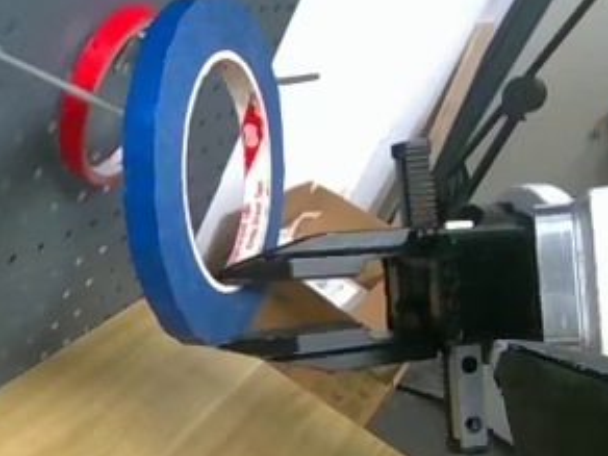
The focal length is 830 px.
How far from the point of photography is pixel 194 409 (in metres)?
0.505

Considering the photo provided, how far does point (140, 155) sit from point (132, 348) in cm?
31.9

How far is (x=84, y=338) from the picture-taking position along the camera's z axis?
1.663 ft

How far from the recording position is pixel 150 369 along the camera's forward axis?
1.692 feet

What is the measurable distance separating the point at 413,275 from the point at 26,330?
0.746 ft

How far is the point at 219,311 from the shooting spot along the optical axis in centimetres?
28.1

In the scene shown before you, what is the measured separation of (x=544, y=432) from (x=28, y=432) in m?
0.374

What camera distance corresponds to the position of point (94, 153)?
1.249ft

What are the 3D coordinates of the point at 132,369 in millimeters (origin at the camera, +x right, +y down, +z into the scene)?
(-109, 90, 506)

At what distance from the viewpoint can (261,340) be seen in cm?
30.3

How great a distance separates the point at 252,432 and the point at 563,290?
30.2 centimetres

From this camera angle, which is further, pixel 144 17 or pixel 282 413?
pixel 282 413

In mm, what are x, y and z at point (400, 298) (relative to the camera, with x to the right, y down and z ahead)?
(34, 27, 310)

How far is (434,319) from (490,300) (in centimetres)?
2.1

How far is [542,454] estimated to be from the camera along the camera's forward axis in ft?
0.328

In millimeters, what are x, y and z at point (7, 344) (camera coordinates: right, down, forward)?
(-158, 62, 416)

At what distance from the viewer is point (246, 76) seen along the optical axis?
298mm

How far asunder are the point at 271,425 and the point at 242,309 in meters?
0.250

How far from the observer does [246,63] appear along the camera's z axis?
296mm
